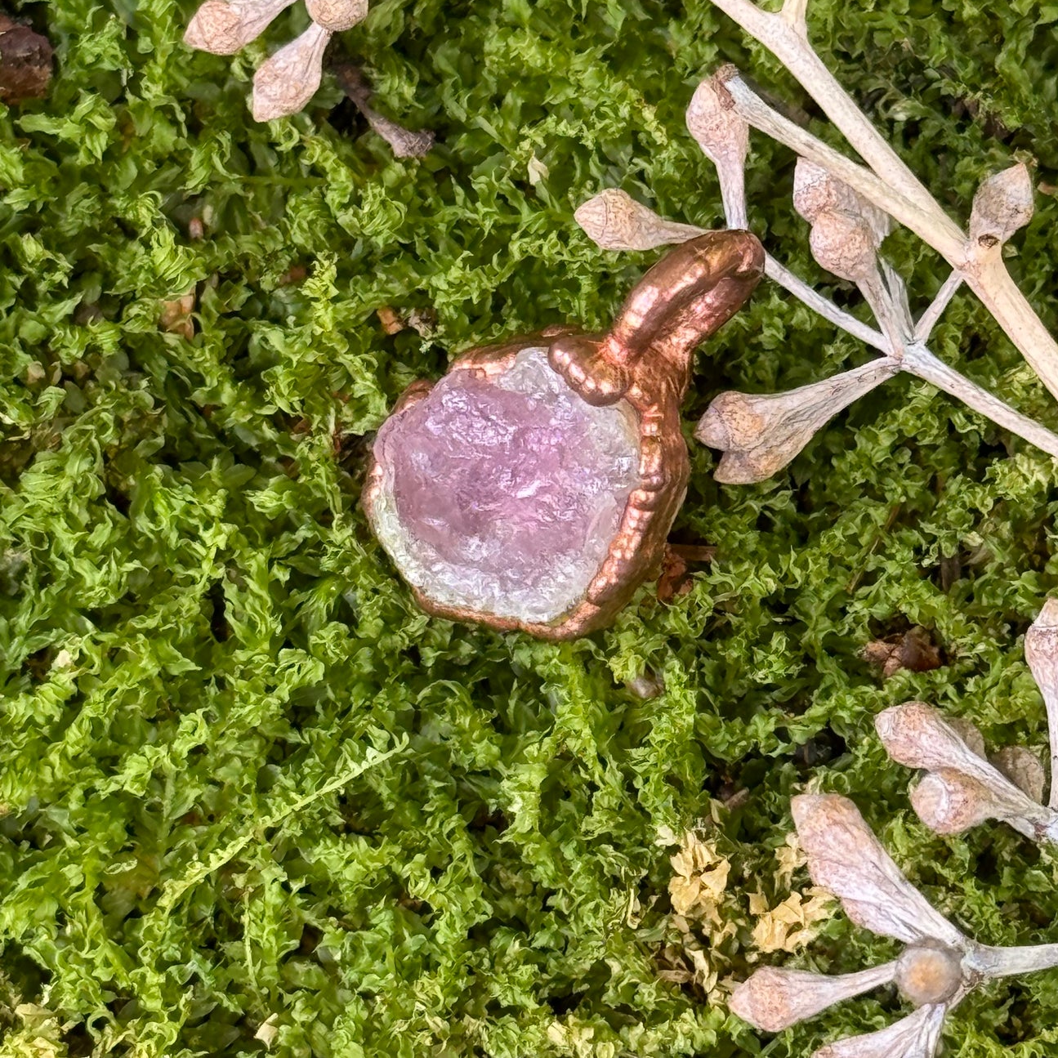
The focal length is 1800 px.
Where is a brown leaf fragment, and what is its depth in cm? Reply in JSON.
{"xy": [379, 121], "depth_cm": 8.7}
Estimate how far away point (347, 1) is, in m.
0.075
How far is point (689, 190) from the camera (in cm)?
8.5
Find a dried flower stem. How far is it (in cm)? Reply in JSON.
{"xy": [1010, 320], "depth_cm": 7.6}
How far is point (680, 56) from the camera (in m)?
0.085
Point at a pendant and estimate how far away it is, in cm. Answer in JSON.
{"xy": [554, 453], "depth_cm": 8.2}
